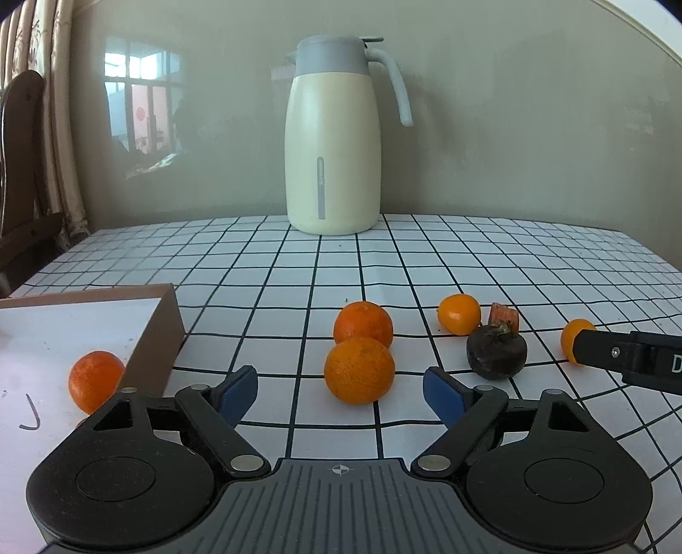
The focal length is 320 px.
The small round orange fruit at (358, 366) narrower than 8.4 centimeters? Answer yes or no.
yes

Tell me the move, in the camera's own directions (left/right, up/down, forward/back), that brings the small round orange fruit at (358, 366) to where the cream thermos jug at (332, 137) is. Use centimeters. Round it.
2 to the left; 23 up; 19 forward

